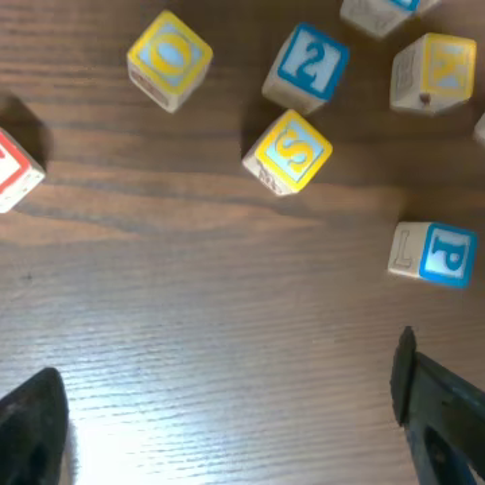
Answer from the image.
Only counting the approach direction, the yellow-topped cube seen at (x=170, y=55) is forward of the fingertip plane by 0.15 m.
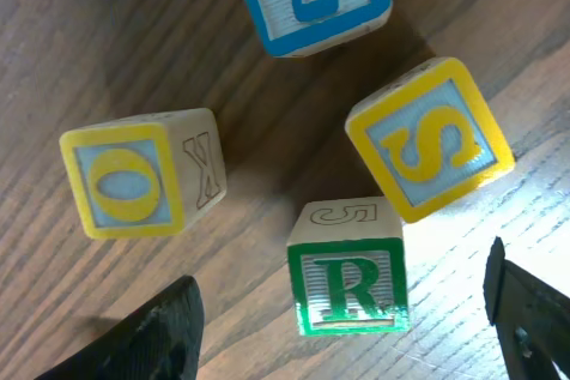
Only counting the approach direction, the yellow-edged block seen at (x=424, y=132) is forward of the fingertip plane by 0.01 m.
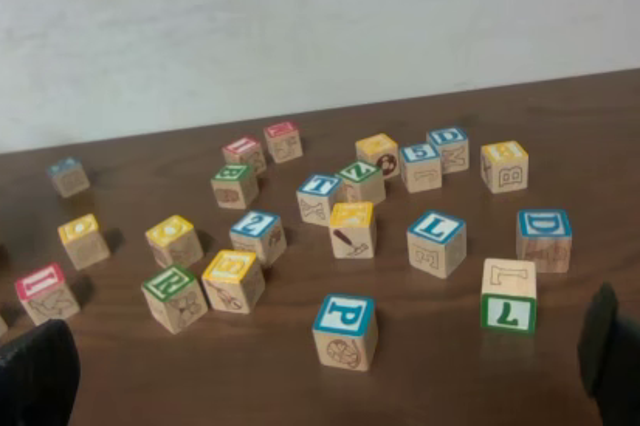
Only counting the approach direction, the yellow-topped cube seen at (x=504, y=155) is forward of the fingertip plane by 0.31 m.
